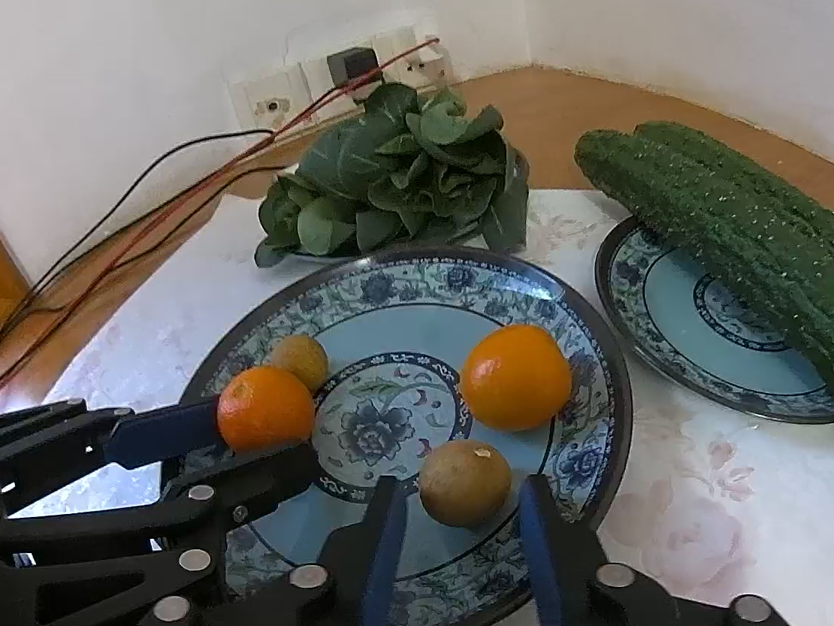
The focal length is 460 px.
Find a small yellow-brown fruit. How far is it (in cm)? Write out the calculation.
Position in the image: (466, 474)
Edges: (465, 440), (465, 526)
Size in the image = 526 - 440 = 86 px
Real size: about 2.4 cm
Distance = focal length * real size / size in the image = 460 * 2.4 / 86 = 12.8 cm
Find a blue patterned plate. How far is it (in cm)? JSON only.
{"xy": [683, 322], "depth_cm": 17.8}
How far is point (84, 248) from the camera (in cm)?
39.6
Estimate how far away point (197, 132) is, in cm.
41.1
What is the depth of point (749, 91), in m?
0.332
